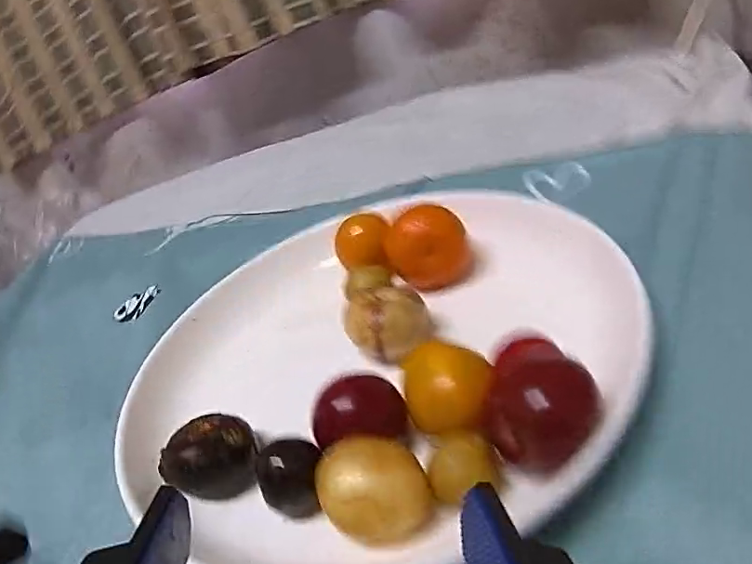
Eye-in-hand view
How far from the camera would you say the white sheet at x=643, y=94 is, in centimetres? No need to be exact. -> ~40 cm
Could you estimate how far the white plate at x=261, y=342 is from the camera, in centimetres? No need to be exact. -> ~34 cm
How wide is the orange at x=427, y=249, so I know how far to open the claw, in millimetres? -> ~44 mm
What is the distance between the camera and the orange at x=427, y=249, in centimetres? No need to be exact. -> ~29 cm
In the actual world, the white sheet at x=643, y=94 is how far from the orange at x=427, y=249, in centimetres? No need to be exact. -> ~29 cm
